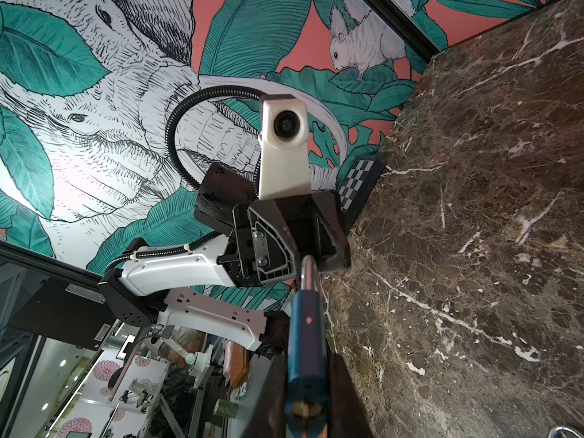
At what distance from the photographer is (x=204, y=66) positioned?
0.647 metres

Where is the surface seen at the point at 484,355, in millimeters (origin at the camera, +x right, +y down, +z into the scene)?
(223, 148, 268)

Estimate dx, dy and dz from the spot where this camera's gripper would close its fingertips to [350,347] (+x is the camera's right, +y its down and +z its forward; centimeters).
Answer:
(11.3, 18.3, 37.7)

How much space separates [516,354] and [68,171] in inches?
37.43

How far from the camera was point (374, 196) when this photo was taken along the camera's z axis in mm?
629

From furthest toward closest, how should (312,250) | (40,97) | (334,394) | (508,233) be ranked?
(40,97) > (508,233) > (312,250) > (334,394)

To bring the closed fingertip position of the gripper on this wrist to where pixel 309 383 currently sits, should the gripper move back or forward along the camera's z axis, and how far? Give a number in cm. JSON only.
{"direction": "back", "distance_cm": 2.3}

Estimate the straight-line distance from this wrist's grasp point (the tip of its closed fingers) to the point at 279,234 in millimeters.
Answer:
83

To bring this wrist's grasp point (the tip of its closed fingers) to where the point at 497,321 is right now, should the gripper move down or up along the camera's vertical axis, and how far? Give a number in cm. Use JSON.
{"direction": "down", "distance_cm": 5.9}

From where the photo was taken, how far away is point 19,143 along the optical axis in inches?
24.96

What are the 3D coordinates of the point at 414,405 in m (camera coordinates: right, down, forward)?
(0.165, 0.234, 0.312)

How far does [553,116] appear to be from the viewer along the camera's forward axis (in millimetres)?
317

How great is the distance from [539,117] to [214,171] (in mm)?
446

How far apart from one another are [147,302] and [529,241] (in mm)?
551

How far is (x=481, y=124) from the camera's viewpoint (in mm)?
418

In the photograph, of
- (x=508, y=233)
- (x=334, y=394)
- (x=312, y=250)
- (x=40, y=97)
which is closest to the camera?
(x=334, y=394)

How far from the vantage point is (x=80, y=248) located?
2.393 ft

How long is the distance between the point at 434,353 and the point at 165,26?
829mm

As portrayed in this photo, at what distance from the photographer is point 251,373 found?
0.818 m

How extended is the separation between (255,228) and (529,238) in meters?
0.325

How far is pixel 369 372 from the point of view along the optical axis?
40.2 cm

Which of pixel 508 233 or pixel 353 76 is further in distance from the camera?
pixel 353 76

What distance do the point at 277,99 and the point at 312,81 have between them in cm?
57.3

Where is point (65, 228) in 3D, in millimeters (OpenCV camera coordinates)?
(-621, 26, 707)

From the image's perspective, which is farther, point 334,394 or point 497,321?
point 497,321

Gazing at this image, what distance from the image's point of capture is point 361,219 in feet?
2.090

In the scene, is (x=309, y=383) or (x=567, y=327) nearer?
(x=309, y=383)
